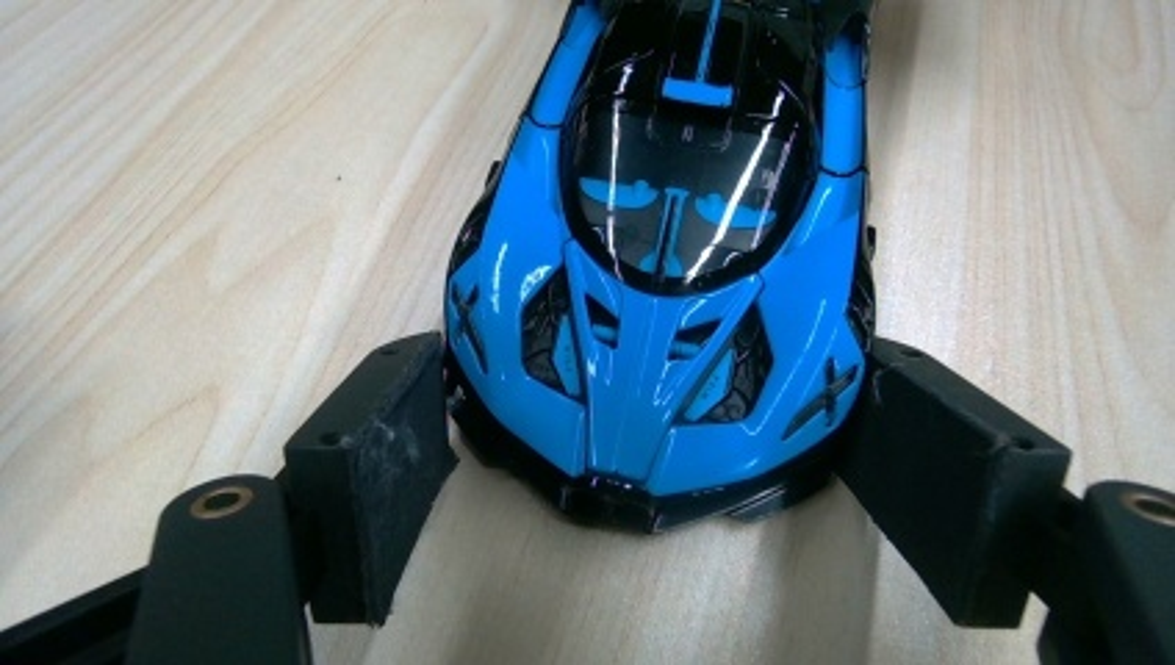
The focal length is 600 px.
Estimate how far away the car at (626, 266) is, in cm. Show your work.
Physical span ~ 6.1 cm
Edge pixels: (450, 266), (868, 266)
Span in pixels = 868 - 450 = 418 px
Depth = focal length * physical span / span in pixels = 600 * 6.1 / 418 = 8.8 cm
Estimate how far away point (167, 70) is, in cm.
15.3
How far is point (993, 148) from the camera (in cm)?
13.9
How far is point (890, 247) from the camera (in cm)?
12.6
